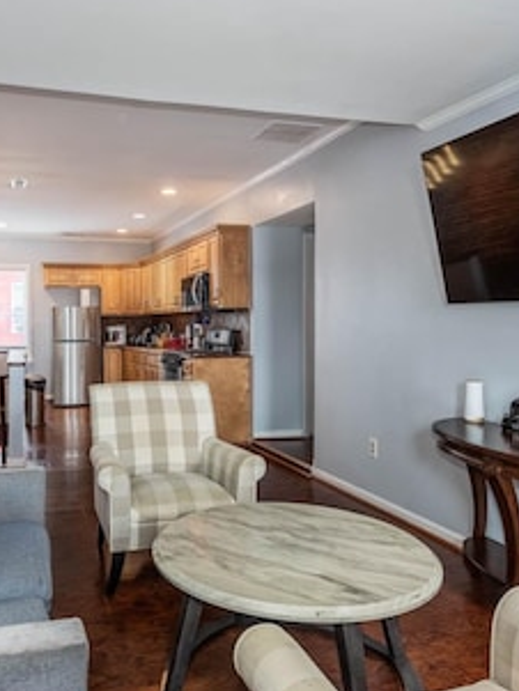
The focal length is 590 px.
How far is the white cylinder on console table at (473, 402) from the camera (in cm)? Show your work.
Opposite edges: (474, 380), (474, 424)
True span ~ 22.4 cm
Apparent span = 424 - 380 = 44 px
Distance = focal length * true span / apparent span = 590 * 22.4 / 44 = 300.4 cm
